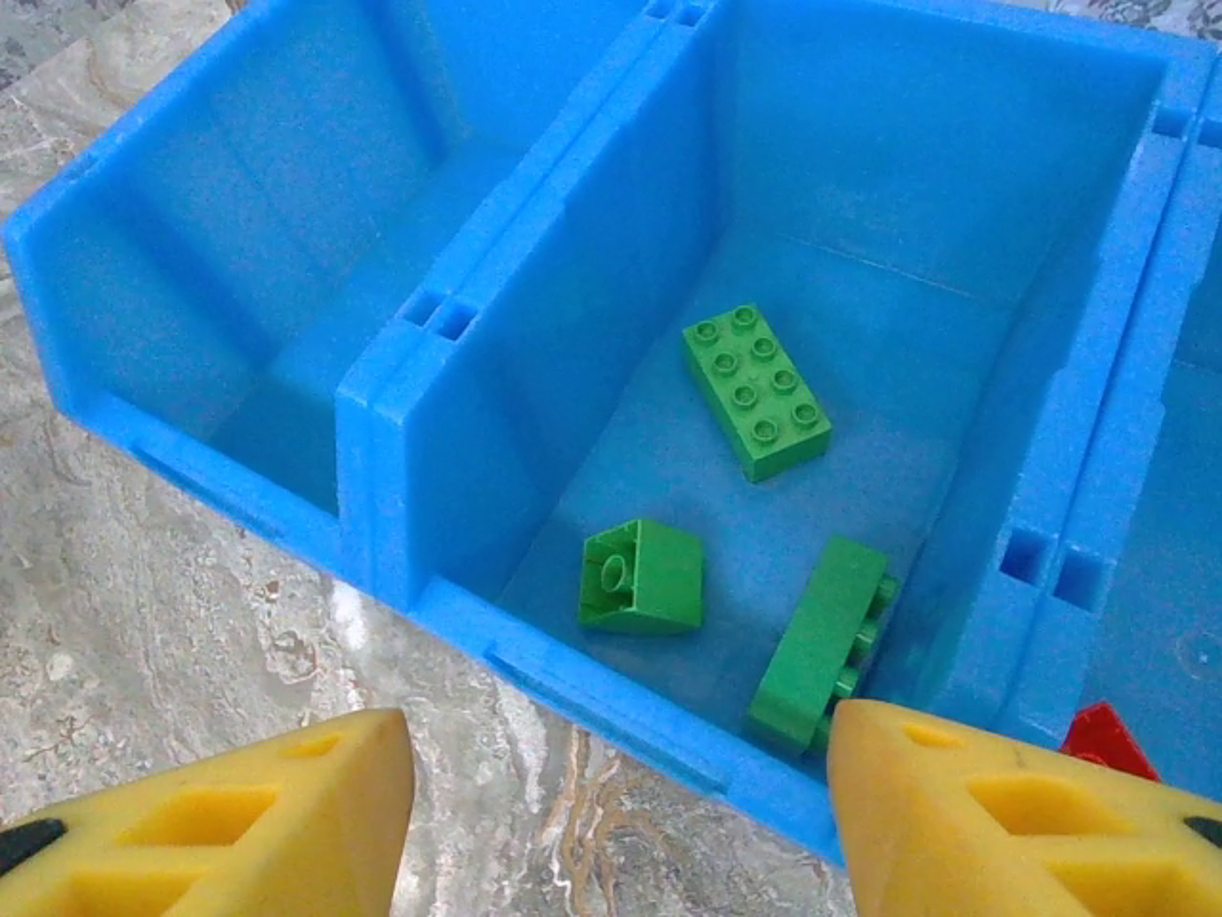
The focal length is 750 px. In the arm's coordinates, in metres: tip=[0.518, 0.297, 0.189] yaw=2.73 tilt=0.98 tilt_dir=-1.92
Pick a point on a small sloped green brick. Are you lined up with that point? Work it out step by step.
Small sloped green brick: pixel (640, 577)
Where the gripper would land if lowered straight down: (672, 834)
Error right in the image ≈ -0.005 m
Error up in the image ≈ 0.071 m
Image right, in the arm's axes = (cos(yaw), sin(yaw)) = (cos(2.73), sin(2.73)) = (-0.916, 0.400)
Image up, in the arm's axes = (-sin(yaw), cos(yaw)) = (-0.400, -0.916)
Move = error right · image right + error up · image up = -0.005 · (-0.916, 0.400) + 0.071 · (-0.400, -0.916) = (-0.024, -0.067) m
Target = tip + move = (0.518, 0.297) + (-0.024, -0.067) = (0.494, 0.230) m
Length of the move = √((-0.024)² + (-0.067)²) = 0.071 m
Lined up (within 0.02 m)? 0.071 ≥ 0.02, so no
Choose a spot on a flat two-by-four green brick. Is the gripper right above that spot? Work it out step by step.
Flat two-by-four green brick: pixel (757, 390)
Where the gripper would land if lowered straight down: (672, 834)
Error right in the image ≈ 0.040 m
Error up in the image ≈ 0.144 m
Image right, in the arm's axes = (cos(yaw), sin(yaw)) = (cos(2.73), sin(2.73)) = (-0.916, 0.400)
Image up, in the arm's axes = (-sin(yaw), cos(yaw)) = (-0.400, -0.916)
Move = error right · image right + error up · image up = 0.040 · (-0.916, 0.400) + 0.144 · (-0.400, -0.916) = (-0.094, -0.116) m
Target = tip + move = (0.518, 0.297) + (-0.094, -0.116) = (0.424, 0.181) m
Length of the move = √((-0.094)² + (-0.116)²) = 0.149 m
Lined up (within 0.02 m)? 0.149 ≥ 0.02, so no
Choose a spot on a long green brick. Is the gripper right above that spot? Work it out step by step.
Long green brick: pixel (825, 640)
Where the gripper would land if lowered straight down: (672, 834)
Error right in the image ≈ 0.049 m
Error up in the image ≈ 0.048 m
Image right, in the arm's axes = (cos(yaw), sin(yaw)) = (cos(2.73), sin(2.73)) = (-0.916, 0.400)
Image up, in the arm's axes = (-sin(yaw), cos(yaw)) = (-0.400, -0.916)
Move = error right · image right + error up · image up = 0.049 · (-0.916, 0.400) + 0.048 · (-0.400, -0.916) = (-0.064, -0.024) m
Target = tip + move = (0.518, 0.297) + (-0.064, -0.024) = (0.454, 0.273) m
Length of the move = √((-0.064)² + (-0.024)²) = 0.068 m
Lined up (within 0.02 m)? 0.068 ≥ 0.02, so no
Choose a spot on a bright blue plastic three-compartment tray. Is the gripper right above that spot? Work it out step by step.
Bright blue plastic three-compartment tray: pixel (440, 363)
Where the gripper would land if lowered straight down: (672, 834)
Error right in the image ≈ -0.049 m
Error up in the image ≈ 0.099 m
Image right, in the arm's axes = (cos(yaw), sin(yaw)) = (cos(2.73), sin(2.73)) = (-0.916, 0.400)
Image up, in the arm's axes = (-sin(yaw), cos(yaw)) = (-0.400, -0.916)
Move = error right · image right + error up · image up = -0.049 · (-0.916, 0.400) + 0.099 · (-0.400, -0.916) = (0.005, -0.110) m
Target = tip + move = (0.518, 0.297) + (0.005, -0.110) = (0.523, 0.187) m
Length of the move = √(0.005² + (-0.110)²) = 0.110 m
Lined up (within 0.02 m)? 0.110 ≥ 0.02, so no
